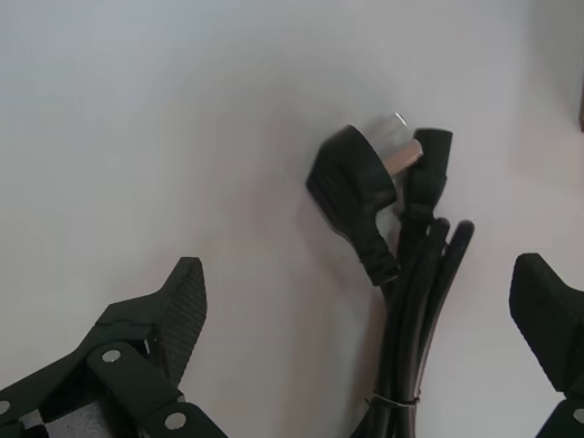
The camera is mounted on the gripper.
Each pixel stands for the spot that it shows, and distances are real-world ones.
pixel (313, 424)–pixel (318, 317) distance:
0.05 metres
closer to viewer pixel (481, 65) vs pixel (322, 327):
pixel (322, 327)
pixel (115, 256) observed depth:
0.19 metres
d(pixel (322, 327), pixel (269, 326)):
0.02 metres
measured distance pixel (481, 65) to pixel (137, 310):
0.21 metres
range to pixel (269, 326):
0.21 metres
depth of pixel (318, 317):
0.21 metres
pixel (137, 310) vs pixel (313, 424) closest:
pixel (137, 310)
